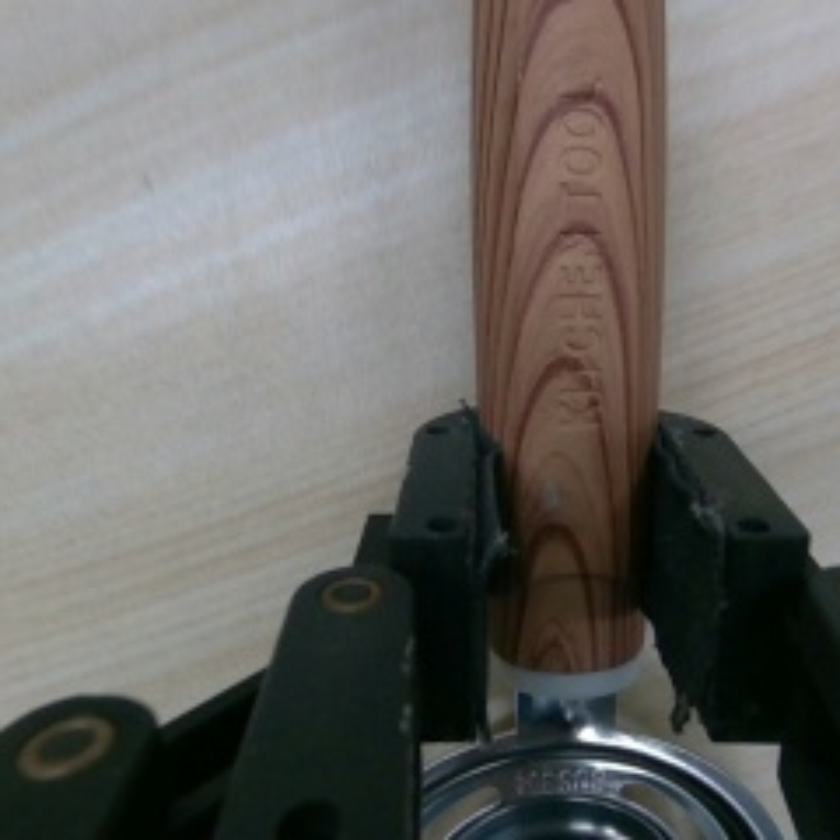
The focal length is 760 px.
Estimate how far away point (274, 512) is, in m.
0.14
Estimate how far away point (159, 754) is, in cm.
6.1
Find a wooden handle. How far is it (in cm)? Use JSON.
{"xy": [568, 54], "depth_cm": 8.7}
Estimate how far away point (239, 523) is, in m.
0.14
